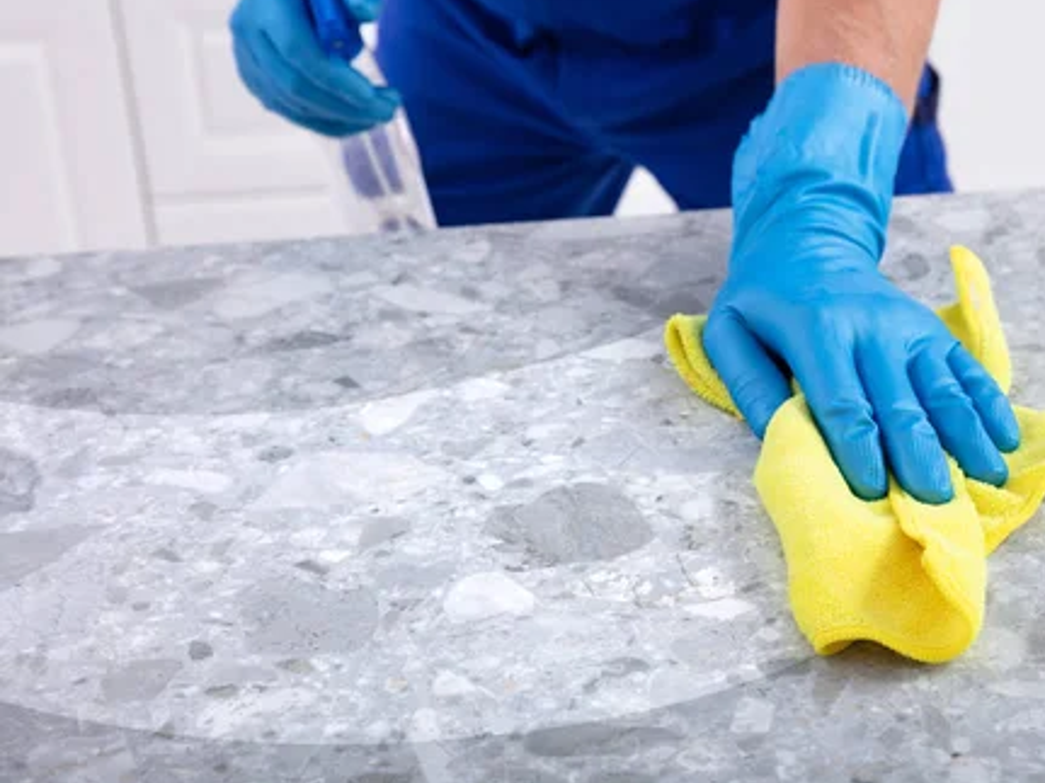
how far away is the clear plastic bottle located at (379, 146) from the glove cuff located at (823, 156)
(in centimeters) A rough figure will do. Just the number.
46

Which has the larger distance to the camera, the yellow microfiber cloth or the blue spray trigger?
blue spray trigger

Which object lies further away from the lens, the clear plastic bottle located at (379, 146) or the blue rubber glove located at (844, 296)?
clear plastic bottle

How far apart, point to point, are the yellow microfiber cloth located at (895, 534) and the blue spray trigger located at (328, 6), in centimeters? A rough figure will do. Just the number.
63

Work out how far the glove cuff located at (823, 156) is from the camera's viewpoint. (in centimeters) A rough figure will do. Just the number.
118

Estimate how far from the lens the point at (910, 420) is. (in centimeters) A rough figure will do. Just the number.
101

